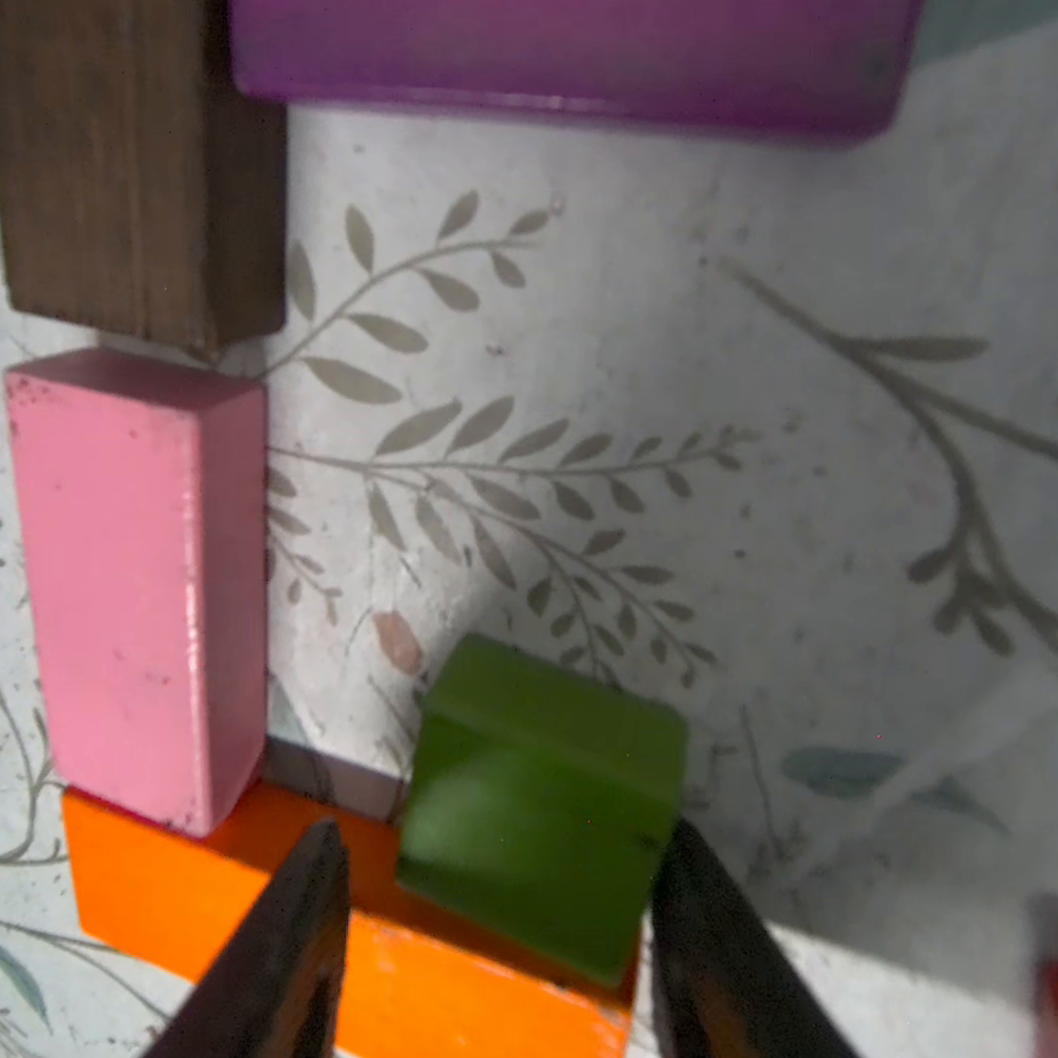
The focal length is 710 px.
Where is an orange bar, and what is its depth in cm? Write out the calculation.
Location: (464, 1010)
Edges: (63, 802), (623, 1054)
Span in the image = √((623 - 63)² + (1054 - 802)²) = 614 px
Real span ≈ 8.8 cm
Depth = focal length × real span / span in the image = 710 × 8.8 / 614 = 10.2 cm
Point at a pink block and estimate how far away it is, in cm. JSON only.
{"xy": [135, 436], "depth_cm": 8.5}
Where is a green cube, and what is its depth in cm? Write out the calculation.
Location: (548, 769)
Edges: (415, 763), (662, 855)
Span in the image = √((662 - 415)² + (855 - 763)²) = 264 px
Real span ≈ 3.0 cm
Depth = focal length × real span / span in the image = 710 × 3.0 / 264 = 8.1 cm
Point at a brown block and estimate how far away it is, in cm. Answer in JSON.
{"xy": [135, 151], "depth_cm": 7.4}
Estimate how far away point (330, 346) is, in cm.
9.0
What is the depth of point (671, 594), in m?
0.09
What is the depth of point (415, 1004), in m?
0.10
